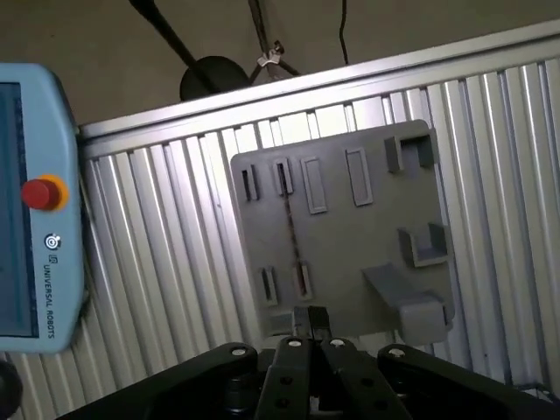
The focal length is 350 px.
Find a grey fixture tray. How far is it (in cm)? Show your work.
Position in the image: (374, 241)
Endpoints: (330, 136), (362, 333)
Size in pixels = √((362 - 330)² + (333 - 136)²) = 200 px
Physical size ≈ 21.5 cm
Distance from the camera = focal length · physical size / size in pixels = 350 · 21.5 / 200 = 37.6 cm
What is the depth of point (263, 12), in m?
1.12
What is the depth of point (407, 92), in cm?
35.7
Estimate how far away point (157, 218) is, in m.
0.38
